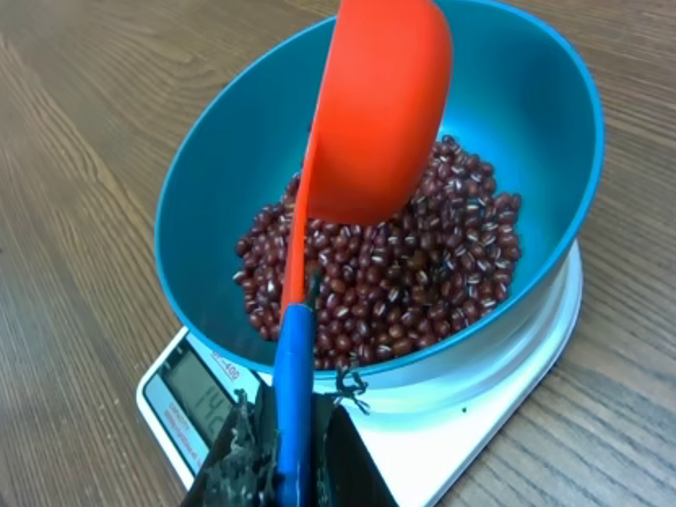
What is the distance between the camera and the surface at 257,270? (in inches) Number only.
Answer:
9.1
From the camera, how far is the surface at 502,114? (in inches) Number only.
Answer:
9.1
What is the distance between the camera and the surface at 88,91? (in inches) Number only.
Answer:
20.0
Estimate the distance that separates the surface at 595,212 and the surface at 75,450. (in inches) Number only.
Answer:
12.1
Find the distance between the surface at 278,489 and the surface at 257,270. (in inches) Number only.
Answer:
6.5
